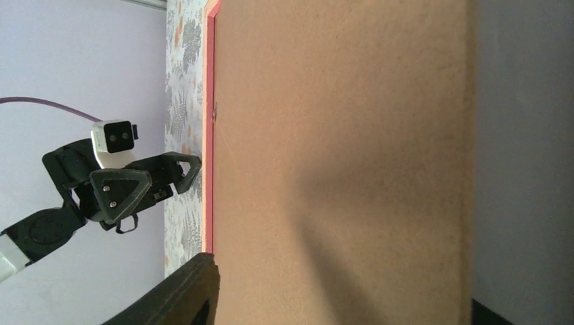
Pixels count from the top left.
> For this image, determine the depth of the surface at (311,282).
0.173 metres
> Give an estimate of the distance between the surface at (309,35) and the surface at (311,282).
0.146 metres
> Depth reading at the surface at (309,35)?
0.169 metres
> What is the distance between the camera and the surface at (61,221)?
0.413 metres
> Please report the distance between the lens and the surface at (287,20).
0.190 metres
